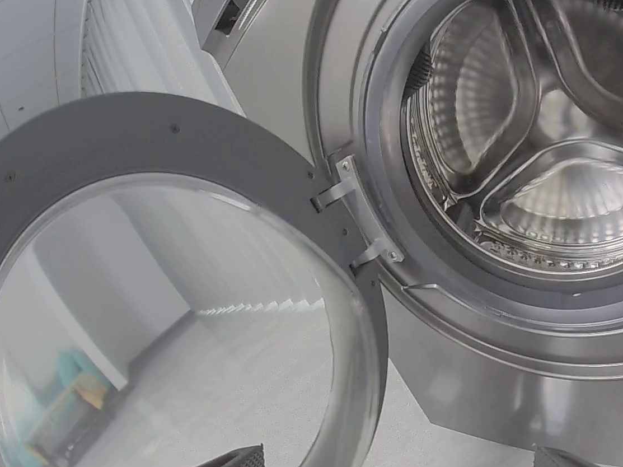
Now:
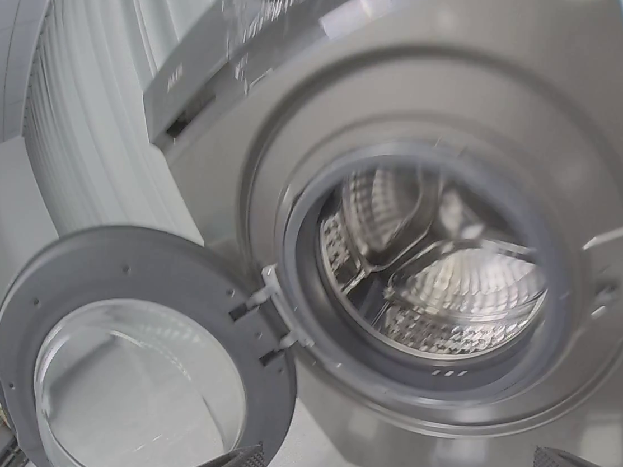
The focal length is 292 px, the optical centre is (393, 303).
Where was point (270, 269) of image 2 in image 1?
[345, 161]
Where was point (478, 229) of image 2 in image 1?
[586, 134]
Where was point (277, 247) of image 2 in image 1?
[355, 123]
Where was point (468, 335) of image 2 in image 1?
[594, 251]
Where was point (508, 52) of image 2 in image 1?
out of view
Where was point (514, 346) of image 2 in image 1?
out of view
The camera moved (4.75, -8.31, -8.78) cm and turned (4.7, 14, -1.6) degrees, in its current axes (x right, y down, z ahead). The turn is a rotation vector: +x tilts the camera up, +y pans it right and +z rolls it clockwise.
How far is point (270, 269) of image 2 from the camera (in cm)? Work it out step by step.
Same point in image 1: (345, 161)
Lens distortion: too large to triangulate
Depth by eye ≈ 37.0 cm
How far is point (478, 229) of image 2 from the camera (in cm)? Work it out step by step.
Same point in image 1: (586, 134)
Lens distortion: too large to triangulate
Depth by eye ≈ 52.2 cm
